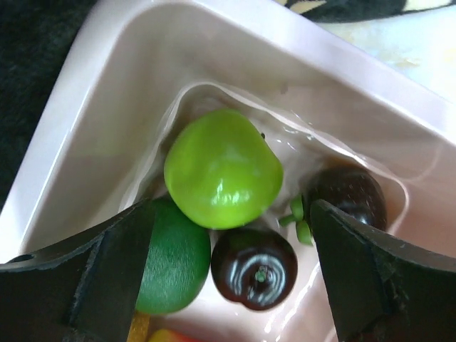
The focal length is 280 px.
For alignment with the dark brown toy fruit at x=256, y=267, the direction of travel is right.
The lateral shift required before the jaws line up with the dark green toy fruit at x=174, y=267 is 38 millimeters left.
The straight-line distance between the gripper tips and the pink plastic tub at x=107, y=107 is 79 millimeters.
